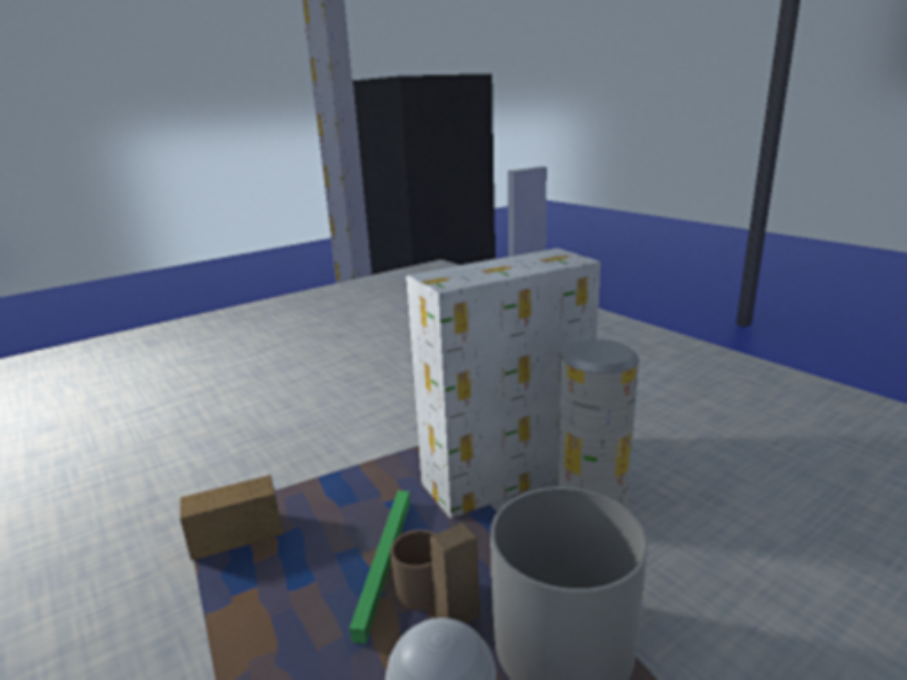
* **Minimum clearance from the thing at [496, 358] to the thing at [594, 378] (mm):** 17
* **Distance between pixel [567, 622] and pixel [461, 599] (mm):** 87
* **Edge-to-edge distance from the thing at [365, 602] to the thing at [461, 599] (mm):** 39
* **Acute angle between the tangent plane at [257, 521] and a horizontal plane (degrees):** 90
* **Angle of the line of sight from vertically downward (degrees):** 68
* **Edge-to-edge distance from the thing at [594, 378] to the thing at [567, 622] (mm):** 66
